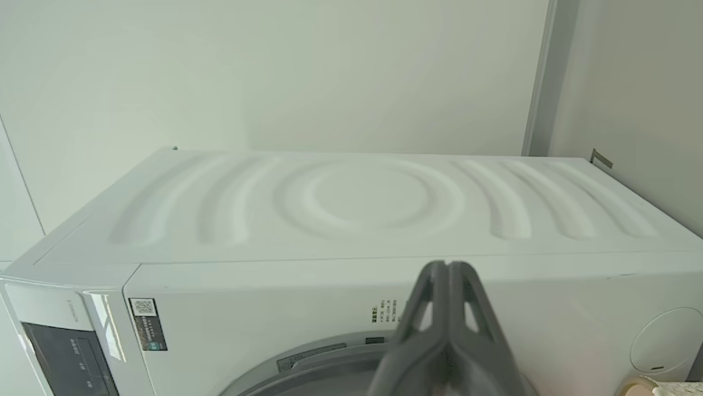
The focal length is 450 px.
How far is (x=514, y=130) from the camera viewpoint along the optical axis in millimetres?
1026

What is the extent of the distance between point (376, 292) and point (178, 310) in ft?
0.648

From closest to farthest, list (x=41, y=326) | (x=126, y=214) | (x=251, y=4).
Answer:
(x=41, y=326) < (x=126, y=214) < (x=251, y=4)

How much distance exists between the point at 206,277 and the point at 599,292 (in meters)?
0.419

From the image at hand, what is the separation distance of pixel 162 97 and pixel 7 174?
1.139 feet

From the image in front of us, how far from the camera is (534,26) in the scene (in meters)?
0.952

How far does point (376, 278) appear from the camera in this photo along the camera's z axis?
1.463ft

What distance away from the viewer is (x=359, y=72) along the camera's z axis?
3.230 ft

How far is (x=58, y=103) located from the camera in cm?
98.2

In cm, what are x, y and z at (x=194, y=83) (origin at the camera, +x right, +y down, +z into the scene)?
(-30.4, -21.9, 98.3)

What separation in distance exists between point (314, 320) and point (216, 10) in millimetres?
694

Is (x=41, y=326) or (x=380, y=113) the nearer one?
(x=41, y=326)

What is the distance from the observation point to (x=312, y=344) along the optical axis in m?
0.485

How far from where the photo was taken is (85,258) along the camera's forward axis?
1.679 ft

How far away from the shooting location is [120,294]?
44.0cm

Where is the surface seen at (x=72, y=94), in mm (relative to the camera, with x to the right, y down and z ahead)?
(-527, -191, 978)

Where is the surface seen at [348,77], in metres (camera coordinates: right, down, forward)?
(-0.003, -0.247, 0.988)

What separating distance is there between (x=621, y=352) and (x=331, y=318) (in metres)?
0.353

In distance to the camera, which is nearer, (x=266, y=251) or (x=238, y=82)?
(x=266, y=251)

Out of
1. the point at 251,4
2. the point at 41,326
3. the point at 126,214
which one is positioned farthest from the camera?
the point at 251,4

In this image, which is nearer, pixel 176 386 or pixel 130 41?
pixel 176 386

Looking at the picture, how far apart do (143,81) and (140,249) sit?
21.70 inches

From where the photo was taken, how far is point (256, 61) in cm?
97.3
